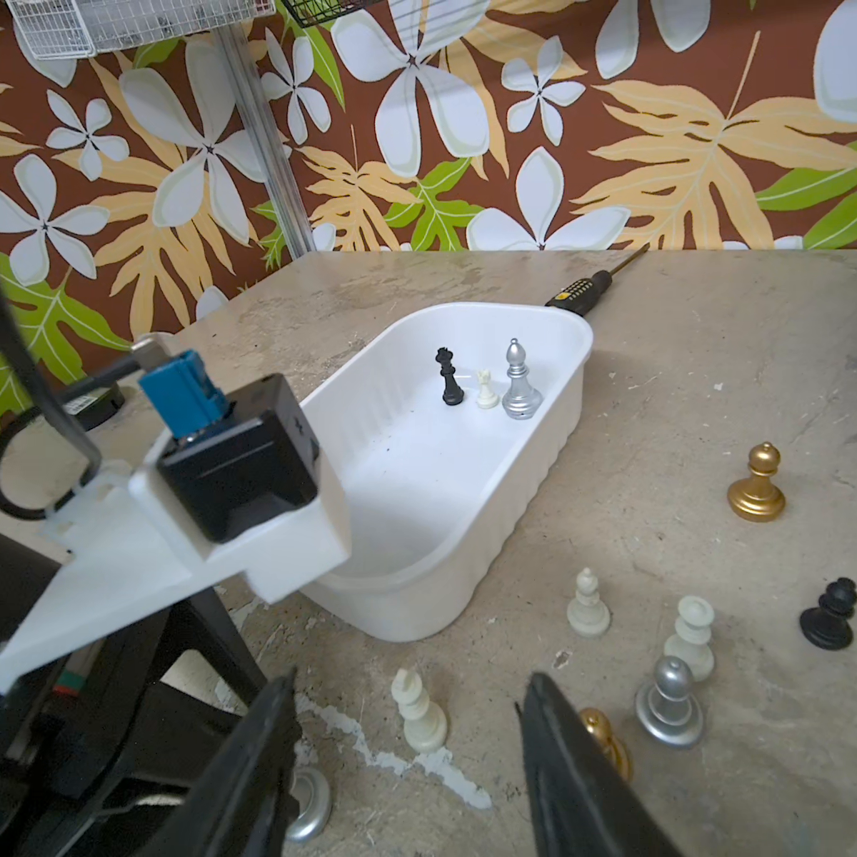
Q: What's the minimum gripper opening that fits around the silver pawn seen at (668, 706) in millimetres? Reply in plain English.
A: Something like 25 mm.
Q: what is distance of the screwdriver to the camera
In millimetres, please. Reply in plain English.
A: The screwdriver sits about 447 mm away.
Q: Let me know the depth of the silver pawn seen at (668, 706). In millimetres, please. Reply in plain English.
A: The camera is 188 mm from the silver pawn seen at (668, 706).
Q: I need the actual distance from the silver pawn seen at (668, 706) to the screwdriver seen at (587, 293), not the on-screen one. In millimetres, please. Reply in plain English.
A: Approximately 345 mm.
